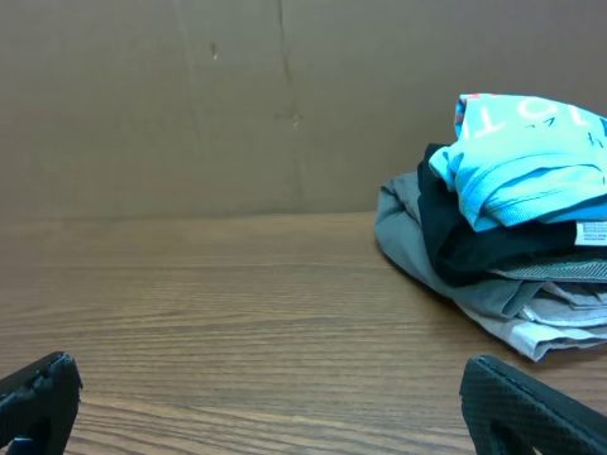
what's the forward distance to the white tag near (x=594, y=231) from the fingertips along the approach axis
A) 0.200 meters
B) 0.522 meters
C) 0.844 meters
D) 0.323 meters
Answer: A
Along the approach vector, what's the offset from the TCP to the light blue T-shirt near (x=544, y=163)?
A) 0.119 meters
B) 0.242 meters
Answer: B
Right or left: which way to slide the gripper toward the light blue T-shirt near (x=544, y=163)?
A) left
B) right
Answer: B
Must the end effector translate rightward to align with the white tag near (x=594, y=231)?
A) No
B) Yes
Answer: B
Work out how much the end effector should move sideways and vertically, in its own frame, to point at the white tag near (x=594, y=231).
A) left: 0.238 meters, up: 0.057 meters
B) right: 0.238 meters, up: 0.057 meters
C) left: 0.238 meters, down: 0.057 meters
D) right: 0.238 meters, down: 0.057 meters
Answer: D
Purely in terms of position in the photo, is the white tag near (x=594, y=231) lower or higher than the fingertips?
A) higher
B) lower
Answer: A
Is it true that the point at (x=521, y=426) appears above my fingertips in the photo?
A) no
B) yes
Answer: A
